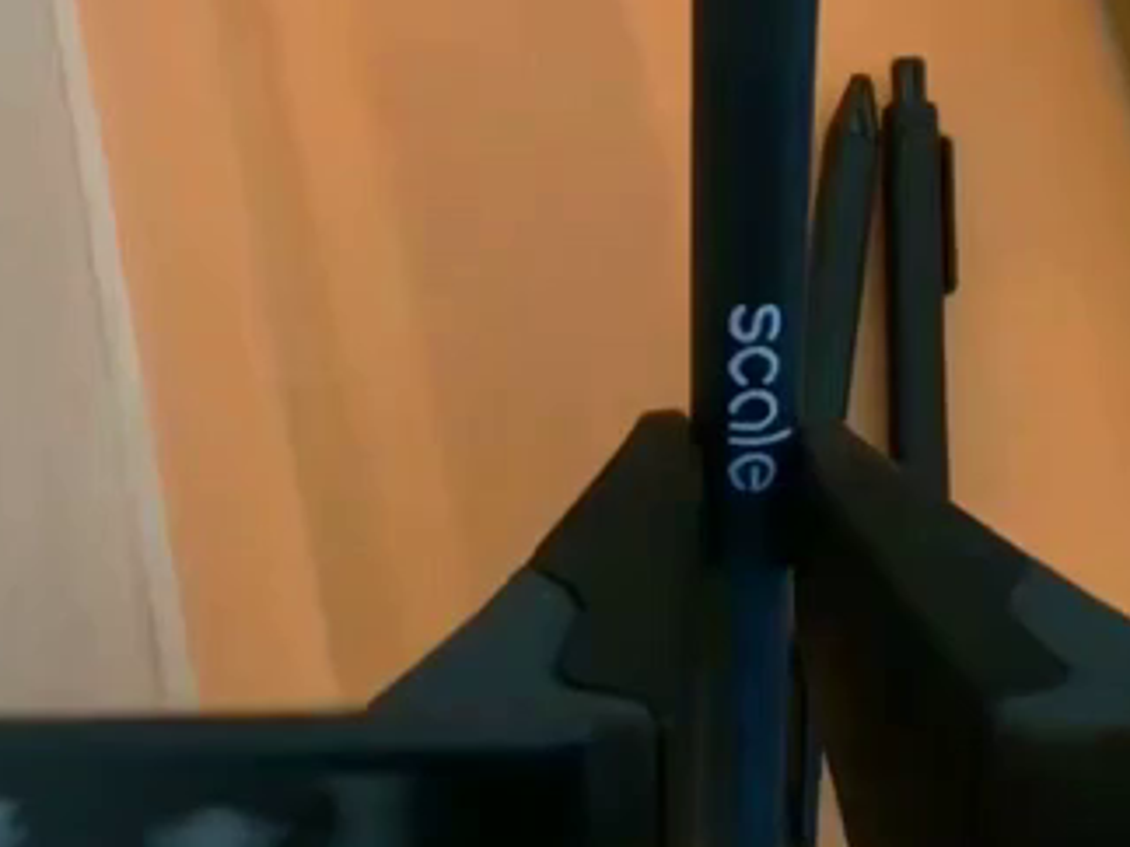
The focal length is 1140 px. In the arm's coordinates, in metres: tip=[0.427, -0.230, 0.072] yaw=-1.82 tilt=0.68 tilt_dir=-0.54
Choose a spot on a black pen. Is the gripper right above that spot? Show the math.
Black pen: pixel (757, 187)
Going straight down, the gripper lands at: (754, 481)
Offset right in the picture: about -0.007 m
Offset up in the picture: about 0.020 m
Picture right, in the arm's axes = (cos(yaw), sin(yaw)) = (cos(-1.82), sin(-1.82)) = (-0.247, -0.969)
Picture up, in the arm's axes = (-sin(yaw), cos(yaw)) = (0.969, -0.247)
Move = offset right * picture right + offset up * picture up = -0.007 * (-0.247, -0.969) + 0.020 * (0.969, -0.247) = (0.021, 0.002) m
Target = tip + move = (0.427, -0.230) + (0.021, 0.002) = (0.448, -0.228) m
Distance to move = sqrt(0.021^2 + 0.002^2) = 0.021 m
Lined up (within 0.02 m)? 0.021 >= 0.02, so no
